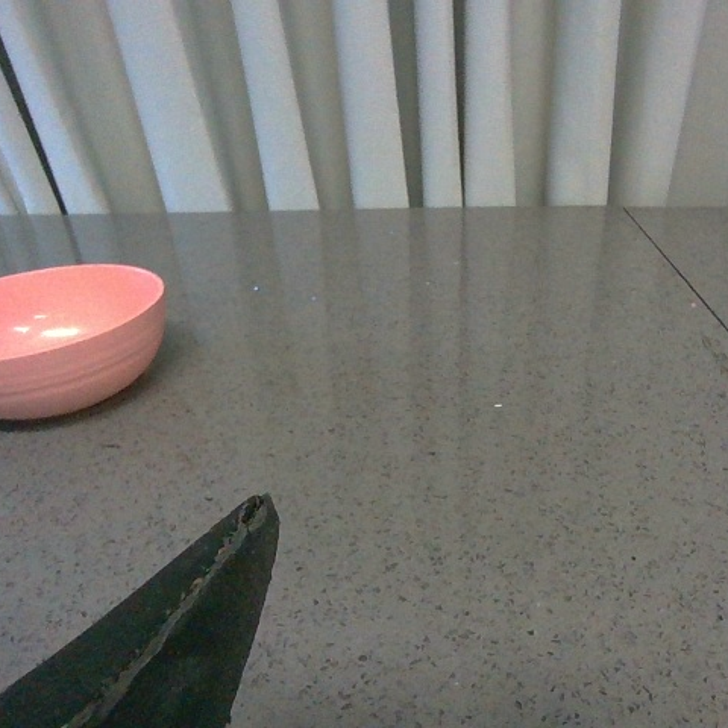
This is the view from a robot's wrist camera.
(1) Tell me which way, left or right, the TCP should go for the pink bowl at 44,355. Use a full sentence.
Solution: The side of the gripper that the pink bowl at 44,355 is on is the left.
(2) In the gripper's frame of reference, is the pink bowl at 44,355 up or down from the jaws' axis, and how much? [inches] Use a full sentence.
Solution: In the gripper's own frame, the vertical correction needed to align with the pink bowl at 44,355 is 2.7 in down.
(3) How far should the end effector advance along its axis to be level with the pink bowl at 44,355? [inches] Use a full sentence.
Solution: Depth-wise, along the approach, the pink bowl at 44,355 lies in front of the fingers by 7.0 in.
